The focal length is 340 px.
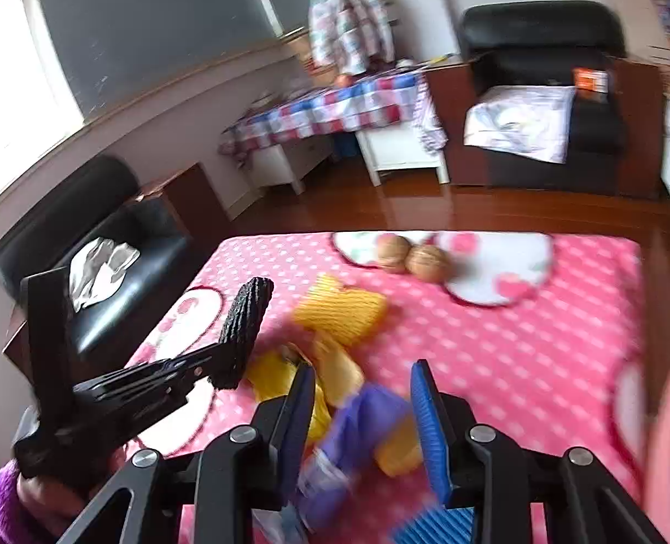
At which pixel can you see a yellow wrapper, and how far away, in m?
(273, 377), 0.249 m

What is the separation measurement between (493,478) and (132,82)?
77.84 inches

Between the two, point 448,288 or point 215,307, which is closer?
point 448,288

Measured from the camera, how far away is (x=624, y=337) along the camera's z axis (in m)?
0.162

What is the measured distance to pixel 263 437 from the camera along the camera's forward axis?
7.7cm

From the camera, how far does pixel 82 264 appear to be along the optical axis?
1.000 meters

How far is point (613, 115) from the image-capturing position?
2.477ft

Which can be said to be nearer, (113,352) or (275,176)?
(113,352)

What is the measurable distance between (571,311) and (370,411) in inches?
6.46

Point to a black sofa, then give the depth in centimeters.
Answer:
(162, 232), 112.7 centimeters

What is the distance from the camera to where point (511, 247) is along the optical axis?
0.893 ft

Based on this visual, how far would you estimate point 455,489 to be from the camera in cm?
5.9

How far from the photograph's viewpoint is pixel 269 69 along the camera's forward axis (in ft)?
6.492

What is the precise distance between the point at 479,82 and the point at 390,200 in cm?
66.1

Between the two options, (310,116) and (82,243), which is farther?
(310,116)

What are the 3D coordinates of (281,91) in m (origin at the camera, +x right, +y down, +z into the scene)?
(-0.367, -1.175, 1.960)

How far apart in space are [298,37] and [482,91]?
995 millimetres

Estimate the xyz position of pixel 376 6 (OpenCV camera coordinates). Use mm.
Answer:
(170, -1308, 1264)

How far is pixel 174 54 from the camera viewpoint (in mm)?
1467

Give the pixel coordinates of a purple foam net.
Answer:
(354, 421)
